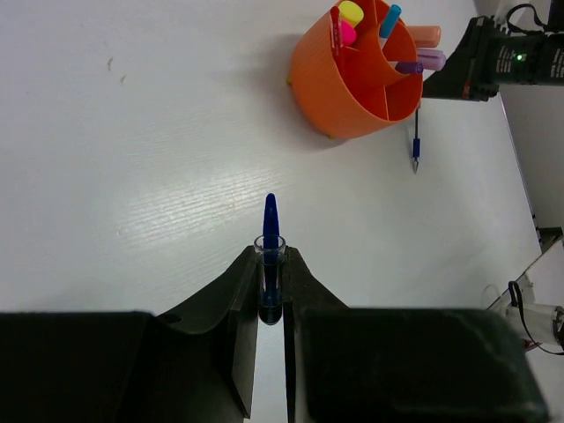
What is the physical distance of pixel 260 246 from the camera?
0.429 ft

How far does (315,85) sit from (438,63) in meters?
0.15

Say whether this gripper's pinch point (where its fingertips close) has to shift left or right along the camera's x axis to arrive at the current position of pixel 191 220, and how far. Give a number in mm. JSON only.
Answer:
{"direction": "left", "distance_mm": 86}

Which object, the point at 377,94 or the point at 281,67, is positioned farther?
the point at 281,67

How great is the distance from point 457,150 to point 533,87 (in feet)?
1.07

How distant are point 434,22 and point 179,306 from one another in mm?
724

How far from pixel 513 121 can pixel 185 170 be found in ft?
2.66

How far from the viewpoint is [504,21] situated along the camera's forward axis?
1.411 feet

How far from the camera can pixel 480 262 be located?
0.62 metres

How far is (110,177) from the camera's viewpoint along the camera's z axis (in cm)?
30.8

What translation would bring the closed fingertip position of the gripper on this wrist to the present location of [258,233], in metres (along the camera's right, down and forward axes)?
(-0.023, 0.006, 0.233)

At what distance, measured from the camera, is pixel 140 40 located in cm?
33.6

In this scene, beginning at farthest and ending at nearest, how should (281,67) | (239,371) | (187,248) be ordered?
(281,67), (187,248), (239,371)

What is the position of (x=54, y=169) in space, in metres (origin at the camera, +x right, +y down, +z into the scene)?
(-0.193, -0.035, 0.285)

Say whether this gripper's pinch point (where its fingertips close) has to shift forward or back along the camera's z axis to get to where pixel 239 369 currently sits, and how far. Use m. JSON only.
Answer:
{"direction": "back", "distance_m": 0.061}

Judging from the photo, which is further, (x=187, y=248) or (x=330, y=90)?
(x=330, y=90)

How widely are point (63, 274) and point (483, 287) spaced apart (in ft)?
2.09

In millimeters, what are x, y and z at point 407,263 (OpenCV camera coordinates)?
(181, 76, 510)

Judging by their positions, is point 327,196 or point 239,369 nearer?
point 239,369

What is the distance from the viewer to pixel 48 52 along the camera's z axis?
292 mm

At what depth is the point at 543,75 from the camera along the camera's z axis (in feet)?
1.30

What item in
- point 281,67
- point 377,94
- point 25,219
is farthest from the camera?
point 281,67

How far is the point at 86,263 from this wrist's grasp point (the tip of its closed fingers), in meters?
0.22

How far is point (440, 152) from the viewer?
1.932ft

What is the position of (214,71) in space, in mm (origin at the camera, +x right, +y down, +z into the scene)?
(-77, -153, 375)

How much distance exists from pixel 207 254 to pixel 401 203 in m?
0.31

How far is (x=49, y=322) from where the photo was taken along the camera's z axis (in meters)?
0.03
